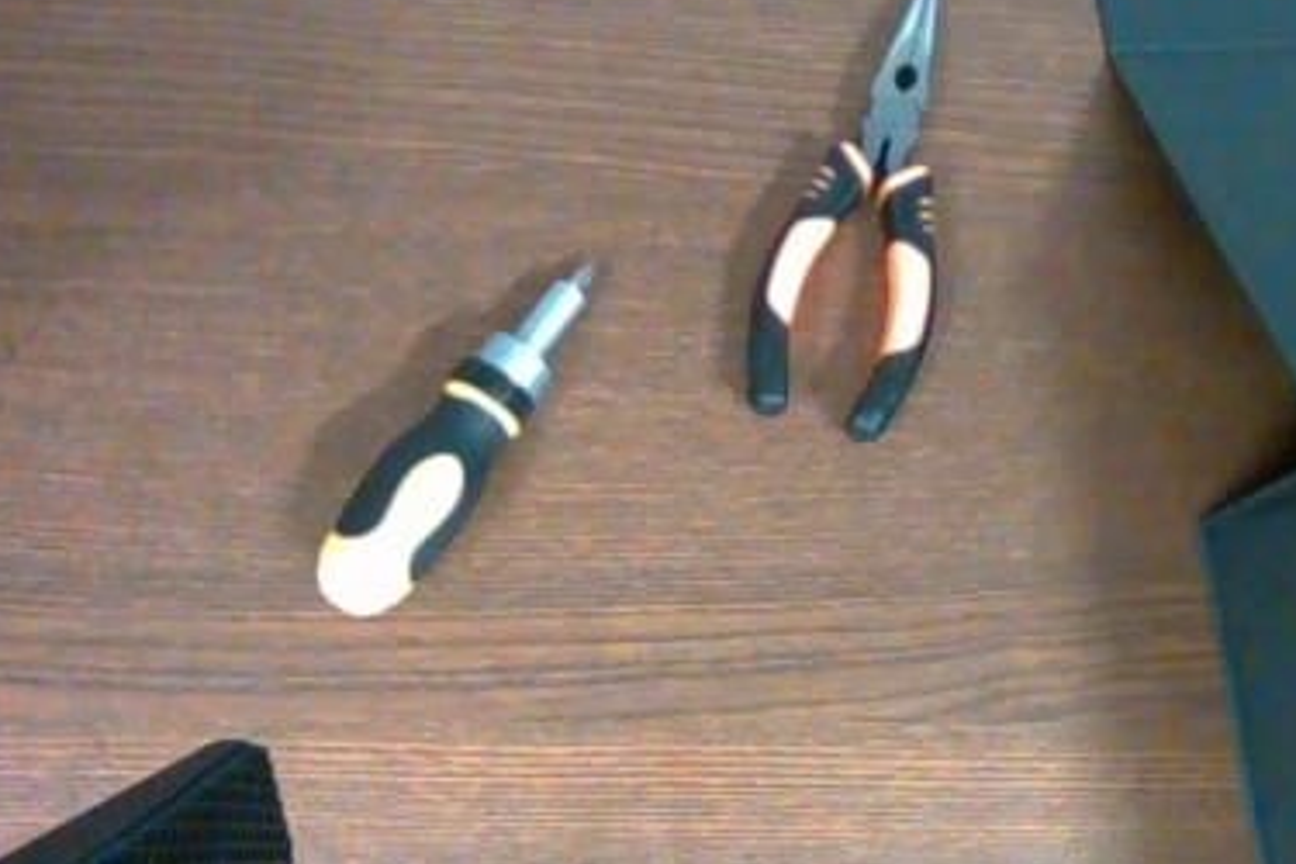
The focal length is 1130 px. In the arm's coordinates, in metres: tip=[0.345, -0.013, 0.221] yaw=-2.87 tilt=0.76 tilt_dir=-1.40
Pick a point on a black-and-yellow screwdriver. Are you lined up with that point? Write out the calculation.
Black-and-yellow screwdriver: pixel (409, 506)
Going straight down, the gripper lands at: (734, 764)
Error right in the image ≈ -0.088 m
Error up in the image ≈ 0.065 m
Image right, in the arm's axes = (cos(yaw), sin(yaw)) = (cos(-2.87), sin(-2.87)) = (-0.963, -0.268)
Image up, in the arm's axes = (-sin(yaw), cos(yaw)) = (0.268, -0.963)
Move = error right · image right + error up · image up = -0.088 · (-0.963, -0.268) + 0.065 · (0.268, -0.963) = (0.102, -0.039) m
Target = tip + move = (0.345, -0.013) + (0.102, -0.039) = (0.447, -0.052) m
Distance to move = √(0.102² + (-0.039)²) = 0.109 m
Lined up (within 0.02 m)? 0.109 ≥ 0.02, so no
